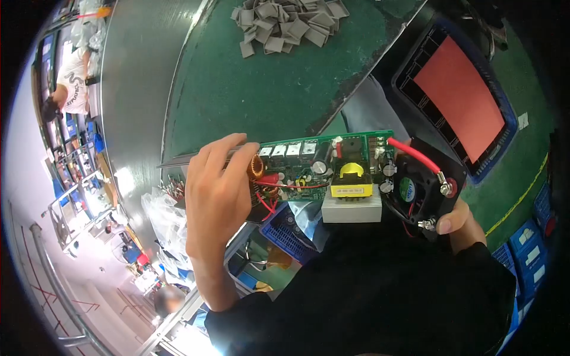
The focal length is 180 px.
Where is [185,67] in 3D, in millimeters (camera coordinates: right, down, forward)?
(-174, -188, 244)

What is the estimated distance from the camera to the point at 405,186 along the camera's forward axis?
6.67 inches

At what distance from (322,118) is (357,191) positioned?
3.76 inches

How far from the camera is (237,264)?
1.764 meters

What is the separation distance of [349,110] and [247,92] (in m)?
0.302

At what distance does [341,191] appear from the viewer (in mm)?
183

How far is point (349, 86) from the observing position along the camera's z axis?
7.03 inches

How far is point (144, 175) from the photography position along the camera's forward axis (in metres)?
0.550

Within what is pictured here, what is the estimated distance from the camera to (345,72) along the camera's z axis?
0.562 feet

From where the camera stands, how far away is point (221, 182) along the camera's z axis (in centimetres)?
17.4

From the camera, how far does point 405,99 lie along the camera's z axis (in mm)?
496

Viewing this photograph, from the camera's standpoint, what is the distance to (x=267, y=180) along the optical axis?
0.248m

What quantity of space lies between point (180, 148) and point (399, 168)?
1.300 feet

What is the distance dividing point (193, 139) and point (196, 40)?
189mm

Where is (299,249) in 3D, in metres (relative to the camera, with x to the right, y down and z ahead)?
(0.097, 0.486, 1.102)

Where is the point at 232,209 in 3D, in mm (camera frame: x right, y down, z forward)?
(-56, 39, 190)
